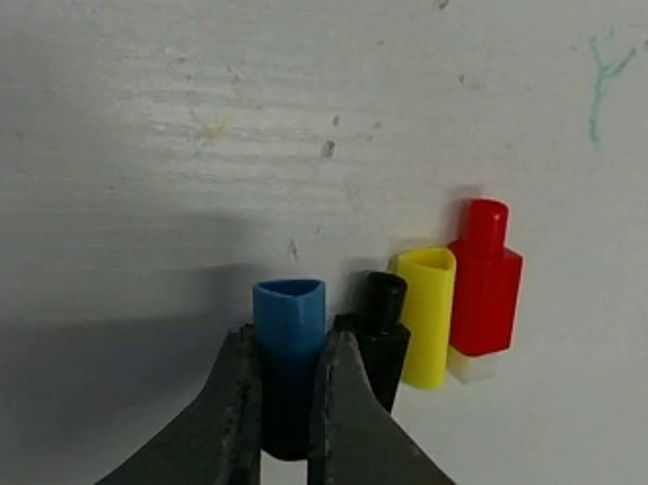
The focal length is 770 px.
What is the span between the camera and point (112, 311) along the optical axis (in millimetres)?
142

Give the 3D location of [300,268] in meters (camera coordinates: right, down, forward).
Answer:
(-0.005, 0.005, 0.156)

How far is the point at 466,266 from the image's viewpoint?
0.165 m

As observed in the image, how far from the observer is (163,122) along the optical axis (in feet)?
0.436

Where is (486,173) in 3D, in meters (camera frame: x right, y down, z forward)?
(0.036, -0.016, 0.169)

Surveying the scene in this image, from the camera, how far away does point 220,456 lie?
93mm

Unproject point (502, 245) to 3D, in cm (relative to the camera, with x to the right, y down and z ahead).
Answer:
(3.9, 0.1, 16.6)

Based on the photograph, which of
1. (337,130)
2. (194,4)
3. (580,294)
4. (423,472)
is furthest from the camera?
(580,294)

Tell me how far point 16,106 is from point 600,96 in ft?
0.417

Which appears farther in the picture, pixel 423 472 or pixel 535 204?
pixel 535 204

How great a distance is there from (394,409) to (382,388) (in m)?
0.023

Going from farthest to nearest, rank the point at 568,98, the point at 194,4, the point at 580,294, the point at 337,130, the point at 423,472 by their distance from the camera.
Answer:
the point at 580,294 → the point at 568,98 → the point at 337,130 → the point at 194,4 → the point at 423,472

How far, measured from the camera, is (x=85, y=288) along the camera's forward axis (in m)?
0.138

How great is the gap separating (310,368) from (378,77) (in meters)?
0.058

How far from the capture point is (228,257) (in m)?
0.148

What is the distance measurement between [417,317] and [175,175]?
0.060 meters

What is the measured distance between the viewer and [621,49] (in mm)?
174

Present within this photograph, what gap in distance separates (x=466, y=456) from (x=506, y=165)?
80 mm

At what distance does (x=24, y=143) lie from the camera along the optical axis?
0.124 meters

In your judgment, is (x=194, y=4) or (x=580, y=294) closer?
(x=194, y=4)

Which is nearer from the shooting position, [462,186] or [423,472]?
[423,472]

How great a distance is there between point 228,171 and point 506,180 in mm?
67

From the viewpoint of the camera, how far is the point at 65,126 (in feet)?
0.414
